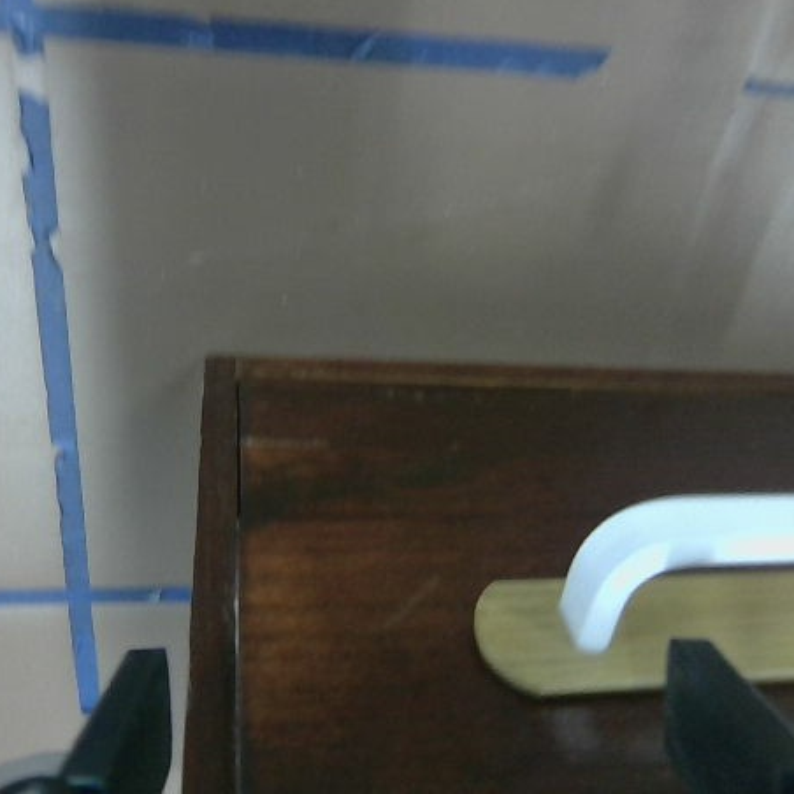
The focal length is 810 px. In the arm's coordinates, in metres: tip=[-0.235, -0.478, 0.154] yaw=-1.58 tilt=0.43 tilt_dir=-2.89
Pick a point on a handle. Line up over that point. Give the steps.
Handle: pixel (696, 548)
Spot straight below the gripper: (329, 307)
Gap right in the image ≈ 0.077 m
Gap up in the image ≈ -0.009 m
Image right, in the arm's axes = (cos(yaw), sin(yaw)) = (cos(-1.58), sin(-1.58)) = (-0.009, -1.000)
Image up, in the arm's axes = (-sin(yaw), cos(yaw)) = (1.000, -0.009)
Move = gap right * image right + gap up * image up = 0.077 * (-0.009, -1.000) + (-0.009) * (1.000, -0.009) = (-0.010, -0.077) m
Goal = tip + move = (-0.235, -0.478) + (-0.010, -0.077) = (-0.245, -0.555) m
Length of the move = sqrt((-0.010)^2 + (-0.077)^2) = 0.078 m
Lined up already (within 0.02 m)? 0.078 >= 0.02, so no
